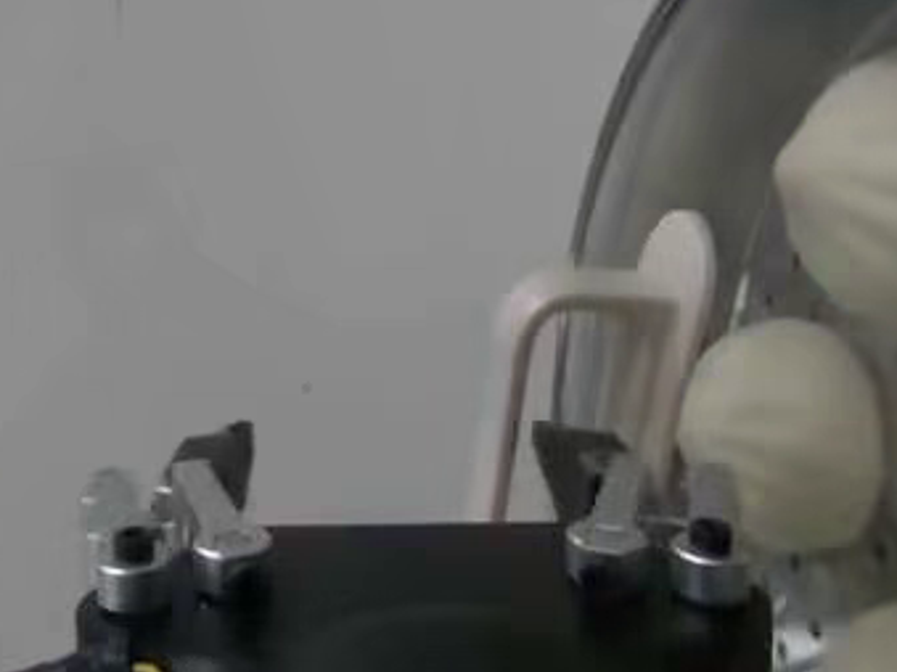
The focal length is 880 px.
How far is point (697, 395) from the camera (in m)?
0.299
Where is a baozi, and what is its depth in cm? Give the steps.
Pixel: (779, 403)
Endpoints: (771, 321), (787, 551)
Size in the image = √((787 − 771)² + (551 − 321)²) = 231 px
Physical size ≈ 7.5 cm
Depth = focal length × physical size ÷ size in the image = 880 × 7.5 ÷ 231 = 28.6 cm
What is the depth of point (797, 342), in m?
0.287
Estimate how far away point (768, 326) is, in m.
0.299
